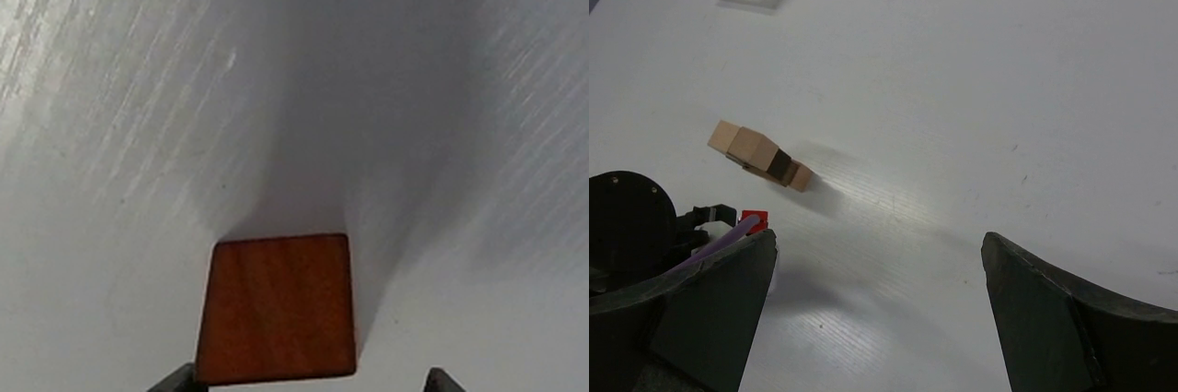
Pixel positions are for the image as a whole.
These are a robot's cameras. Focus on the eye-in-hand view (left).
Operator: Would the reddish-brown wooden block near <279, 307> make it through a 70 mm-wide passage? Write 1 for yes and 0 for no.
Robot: 1
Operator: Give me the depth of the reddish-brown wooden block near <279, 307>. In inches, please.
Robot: 5.8 in.
